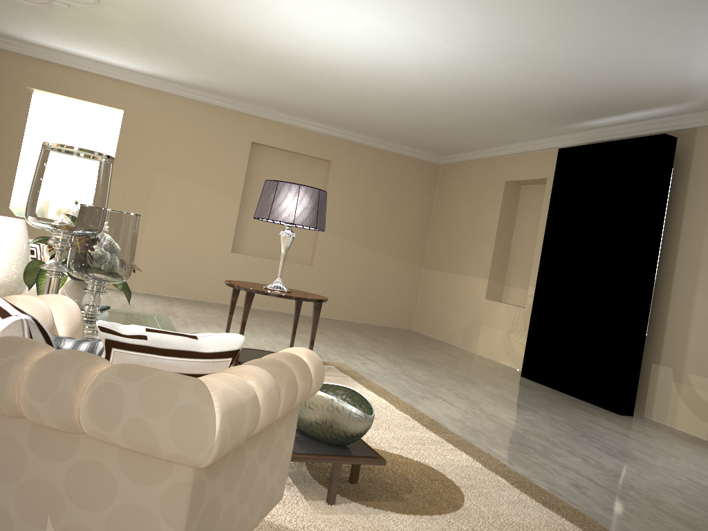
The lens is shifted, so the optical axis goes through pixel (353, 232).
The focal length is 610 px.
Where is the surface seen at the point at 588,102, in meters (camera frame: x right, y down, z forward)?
(1.89, -1.05, 4.93)

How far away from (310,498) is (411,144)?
6300 mm

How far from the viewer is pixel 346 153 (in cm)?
771

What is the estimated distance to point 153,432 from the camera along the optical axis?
95cm

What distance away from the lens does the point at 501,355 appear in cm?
635

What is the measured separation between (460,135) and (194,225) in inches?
126

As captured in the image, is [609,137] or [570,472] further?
[609,137]

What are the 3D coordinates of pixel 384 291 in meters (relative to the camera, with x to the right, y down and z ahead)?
(0.39, 0.76, 7.97)

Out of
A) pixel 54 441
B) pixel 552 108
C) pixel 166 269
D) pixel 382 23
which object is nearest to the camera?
pixel 54 441

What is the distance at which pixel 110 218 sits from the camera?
7.41ft

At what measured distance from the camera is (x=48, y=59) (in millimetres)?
6381

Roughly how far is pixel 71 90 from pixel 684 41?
226 inches

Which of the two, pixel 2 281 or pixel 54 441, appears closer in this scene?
pixel 54 441

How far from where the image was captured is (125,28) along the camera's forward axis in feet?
17.1

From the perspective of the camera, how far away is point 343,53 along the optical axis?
4820mm

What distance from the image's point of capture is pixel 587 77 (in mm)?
4387

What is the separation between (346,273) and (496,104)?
3.16 meters

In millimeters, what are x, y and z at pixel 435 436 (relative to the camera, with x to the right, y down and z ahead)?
(399, 994, 2984)

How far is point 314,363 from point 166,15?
4.00 metres

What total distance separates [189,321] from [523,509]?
3765 mm

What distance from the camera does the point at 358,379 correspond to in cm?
405

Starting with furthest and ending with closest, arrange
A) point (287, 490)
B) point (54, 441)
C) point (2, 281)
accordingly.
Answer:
point (2, 281)
point (287, 490)
point (54, 441)

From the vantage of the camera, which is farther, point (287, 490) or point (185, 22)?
point (185, 22)
